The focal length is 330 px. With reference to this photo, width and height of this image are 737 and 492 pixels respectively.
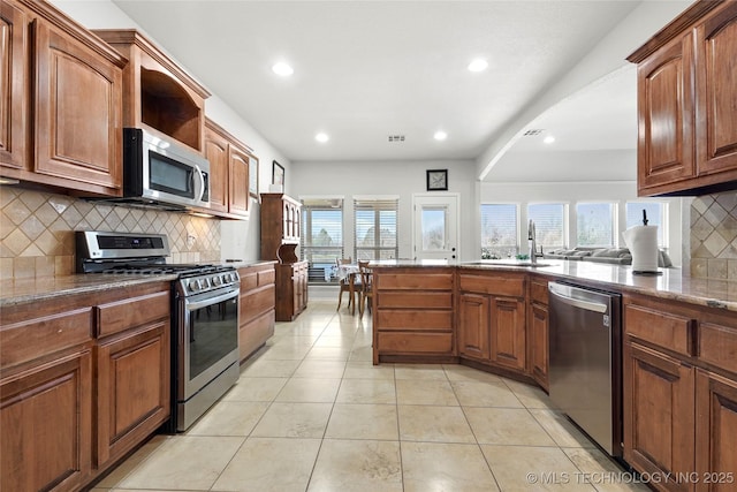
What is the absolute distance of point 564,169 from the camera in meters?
7.53

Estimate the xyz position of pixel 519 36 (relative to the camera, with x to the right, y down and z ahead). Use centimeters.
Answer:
(123, -171, 270)

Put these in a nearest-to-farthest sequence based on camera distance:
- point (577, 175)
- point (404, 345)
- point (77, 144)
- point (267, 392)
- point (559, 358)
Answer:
point (77, 144) → point (559, 358) → point (267, 392) → point (404, 345) → point (577, 175)

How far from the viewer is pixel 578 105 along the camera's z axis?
4410 millimetres

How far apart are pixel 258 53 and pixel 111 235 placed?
1.94 m

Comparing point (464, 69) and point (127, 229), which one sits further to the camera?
point (464, 69)

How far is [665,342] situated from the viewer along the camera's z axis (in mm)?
1342

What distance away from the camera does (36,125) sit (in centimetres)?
148

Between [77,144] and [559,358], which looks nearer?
[77,144]

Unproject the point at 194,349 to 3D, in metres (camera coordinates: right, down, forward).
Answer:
(-1.07, 0.64, 2.04)

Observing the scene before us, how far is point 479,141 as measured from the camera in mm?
5539

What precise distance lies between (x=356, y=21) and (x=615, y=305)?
254 centimetres

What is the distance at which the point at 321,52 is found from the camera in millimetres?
2916

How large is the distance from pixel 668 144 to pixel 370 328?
11.4 ft

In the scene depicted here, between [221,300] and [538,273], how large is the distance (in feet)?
7.48

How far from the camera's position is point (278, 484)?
152cm

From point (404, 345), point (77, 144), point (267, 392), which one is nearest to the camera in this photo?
point (77, 144)

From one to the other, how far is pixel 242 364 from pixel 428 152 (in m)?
4.84

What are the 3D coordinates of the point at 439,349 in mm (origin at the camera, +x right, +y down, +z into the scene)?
(653, 955, 3051)

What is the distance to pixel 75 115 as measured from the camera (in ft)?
5.49

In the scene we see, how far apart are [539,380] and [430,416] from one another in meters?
0.92

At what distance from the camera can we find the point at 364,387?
8.40 feet
